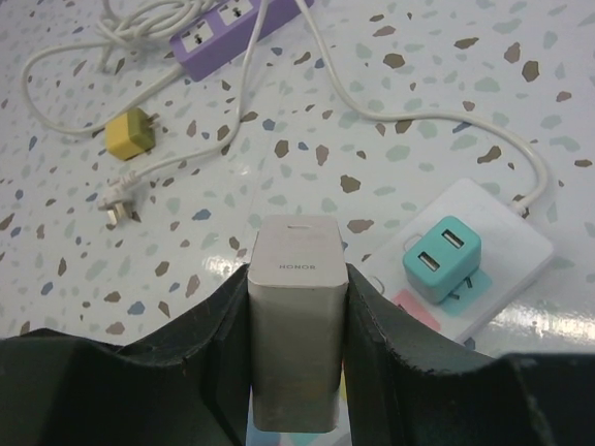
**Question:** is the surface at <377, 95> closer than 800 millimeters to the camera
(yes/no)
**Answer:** Yes.

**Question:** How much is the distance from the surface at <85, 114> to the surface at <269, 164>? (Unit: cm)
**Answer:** roughly 27.8 centimeters

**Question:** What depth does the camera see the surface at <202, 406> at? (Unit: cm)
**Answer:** Roughly 6.9 centimeters.

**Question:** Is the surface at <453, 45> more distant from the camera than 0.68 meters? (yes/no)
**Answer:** No.

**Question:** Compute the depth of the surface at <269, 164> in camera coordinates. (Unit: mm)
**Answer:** That's 375 millimeters.

